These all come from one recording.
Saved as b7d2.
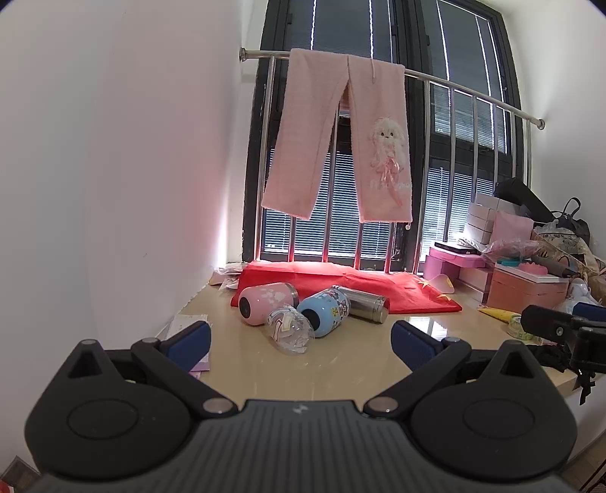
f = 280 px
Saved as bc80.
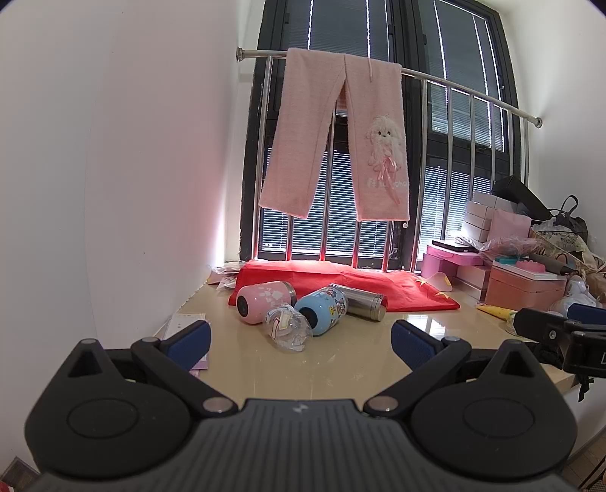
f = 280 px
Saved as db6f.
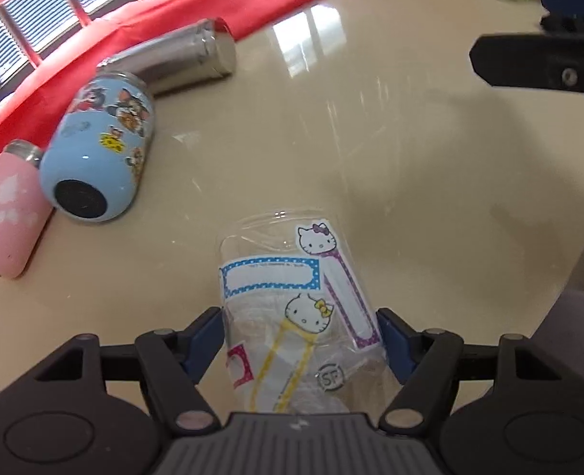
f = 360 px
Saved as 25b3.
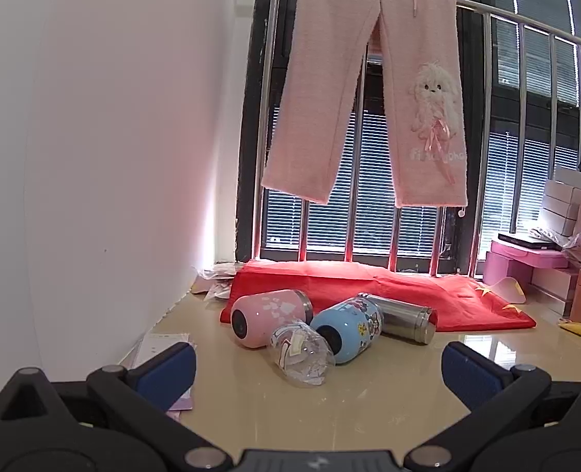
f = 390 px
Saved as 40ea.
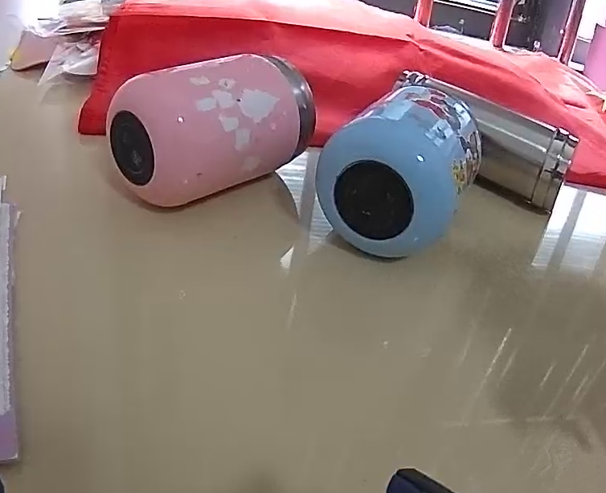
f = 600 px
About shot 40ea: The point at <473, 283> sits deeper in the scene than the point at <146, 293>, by 0.056 m.
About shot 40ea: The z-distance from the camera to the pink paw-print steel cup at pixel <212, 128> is 0.325 m.
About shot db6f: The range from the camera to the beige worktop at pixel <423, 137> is 0.236 m.
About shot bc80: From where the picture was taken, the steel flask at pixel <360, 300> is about 0.641 m away.
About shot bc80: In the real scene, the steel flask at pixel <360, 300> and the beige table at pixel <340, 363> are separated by 0.217 m, point to point.
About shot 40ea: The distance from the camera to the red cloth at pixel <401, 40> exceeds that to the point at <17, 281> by 0.327 m.
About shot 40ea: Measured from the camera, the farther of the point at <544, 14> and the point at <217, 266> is the point at <544, 14>.
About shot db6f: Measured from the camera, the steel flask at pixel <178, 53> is 0.300 m away.
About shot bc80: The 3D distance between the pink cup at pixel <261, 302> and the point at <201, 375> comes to 0.210 m.
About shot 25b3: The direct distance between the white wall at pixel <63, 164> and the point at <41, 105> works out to 0.073 m.
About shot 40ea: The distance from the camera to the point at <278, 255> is 0.339 m.
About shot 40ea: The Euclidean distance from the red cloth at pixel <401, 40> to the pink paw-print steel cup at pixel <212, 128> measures 0.364 m.
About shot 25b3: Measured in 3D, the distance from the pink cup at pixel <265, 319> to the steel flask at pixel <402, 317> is 0.234 m.
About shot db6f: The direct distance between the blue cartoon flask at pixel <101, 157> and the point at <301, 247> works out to 0.170 m.
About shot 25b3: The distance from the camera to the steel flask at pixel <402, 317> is 0.621 m.
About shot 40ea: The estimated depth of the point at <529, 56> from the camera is 0.851 m.
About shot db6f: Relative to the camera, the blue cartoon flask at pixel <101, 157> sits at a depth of 0.219 m.
